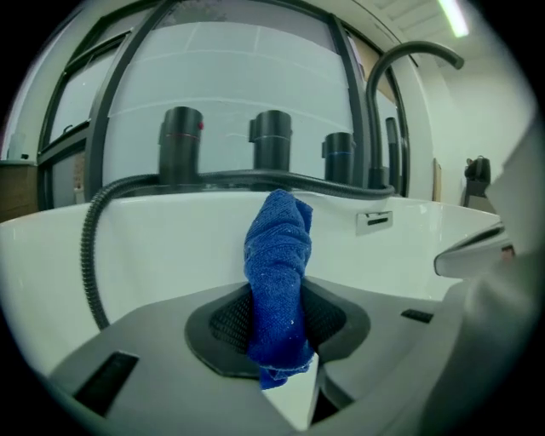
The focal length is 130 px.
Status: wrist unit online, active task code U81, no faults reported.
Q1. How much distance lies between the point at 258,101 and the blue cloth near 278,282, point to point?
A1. That's roughly 0.751 meters.

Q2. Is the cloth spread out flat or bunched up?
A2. The cloth is bunched up into a long, narrow shape.

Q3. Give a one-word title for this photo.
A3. Bathtub

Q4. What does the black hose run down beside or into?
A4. The black hose hangs down inside the white tub.

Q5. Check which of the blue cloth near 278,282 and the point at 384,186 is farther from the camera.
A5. The point at 384,186 is the farther one.

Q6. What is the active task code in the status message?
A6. U81

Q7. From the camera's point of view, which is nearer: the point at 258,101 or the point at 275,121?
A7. The point at 275,121, by the look of it.

